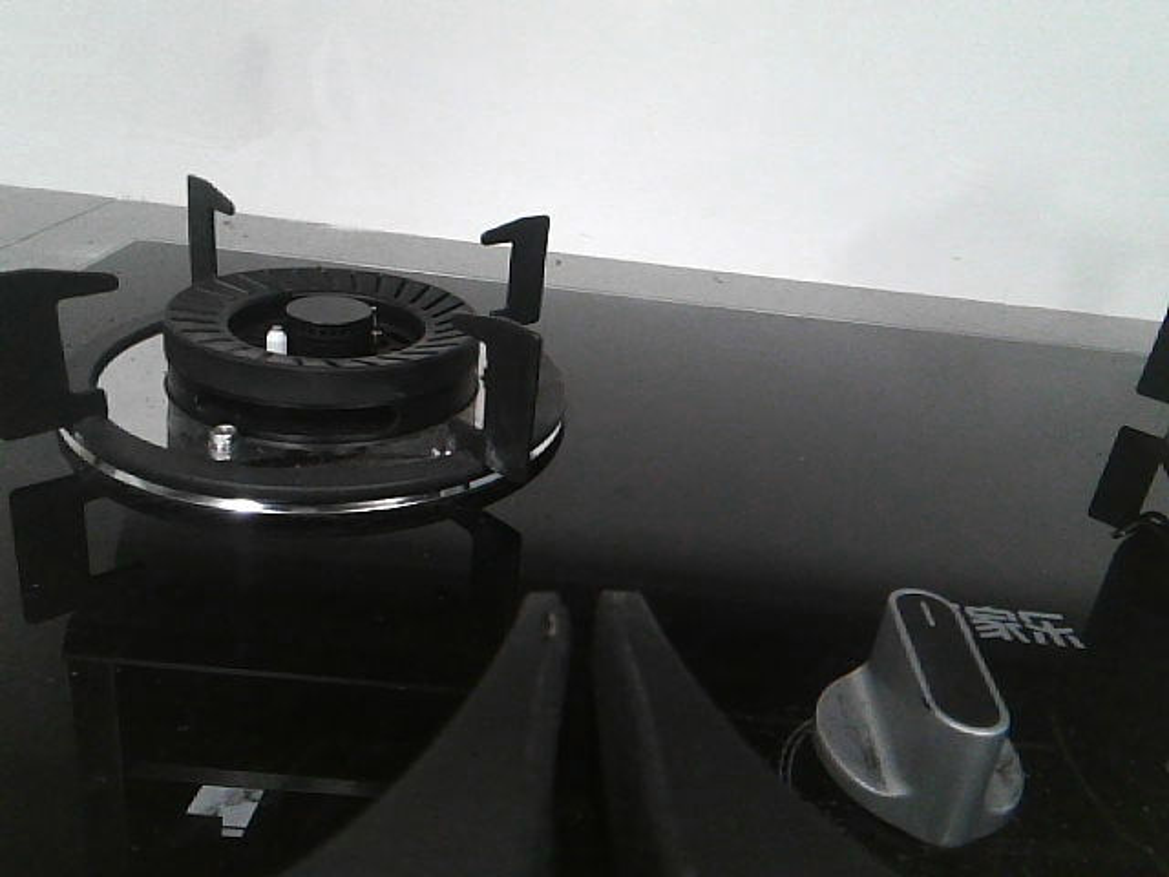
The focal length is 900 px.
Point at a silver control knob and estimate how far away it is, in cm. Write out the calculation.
Pixel: (923, 722)
Edge pixels: (873, 816), (983, 659)
Span in pixels = √((983 − 873)² + (816 − 659)²) = 192 px
Actual span ≈ 4.0 cm
Depth = focal length × actual span / span in pixels = 900 × 4.0 / 192 = 18.8 cm
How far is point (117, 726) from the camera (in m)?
0.19
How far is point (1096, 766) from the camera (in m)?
0.21
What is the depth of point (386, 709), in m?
0.20
